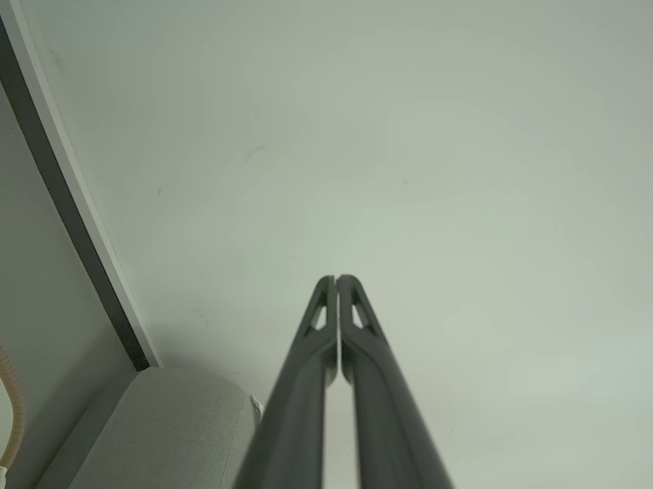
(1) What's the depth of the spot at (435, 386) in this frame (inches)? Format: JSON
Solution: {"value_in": 32.5}
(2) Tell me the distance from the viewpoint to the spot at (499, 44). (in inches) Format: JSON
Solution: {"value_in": 17.7}
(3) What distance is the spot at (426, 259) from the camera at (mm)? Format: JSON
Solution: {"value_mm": 632}
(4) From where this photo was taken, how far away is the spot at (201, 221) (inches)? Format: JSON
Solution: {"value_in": 23.9}
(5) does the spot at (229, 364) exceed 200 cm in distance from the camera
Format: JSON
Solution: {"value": false}
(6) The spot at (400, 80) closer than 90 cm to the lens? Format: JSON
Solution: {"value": true}
